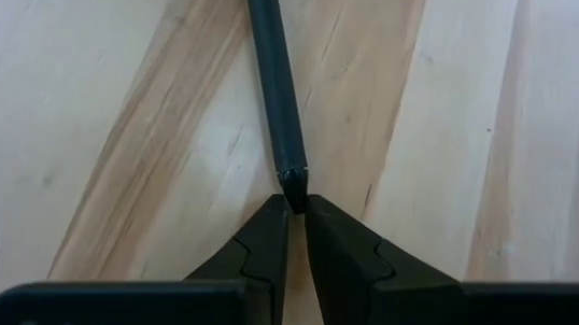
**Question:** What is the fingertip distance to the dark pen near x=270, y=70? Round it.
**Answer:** Around 0.04 m.

